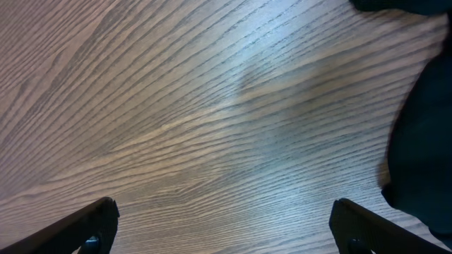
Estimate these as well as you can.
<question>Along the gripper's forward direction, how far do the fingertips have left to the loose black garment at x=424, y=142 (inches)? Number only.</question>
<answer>3.1</answer>
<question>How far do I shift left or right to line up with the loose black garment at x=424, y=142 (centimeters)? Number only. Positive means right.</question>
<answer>14.8</answer>
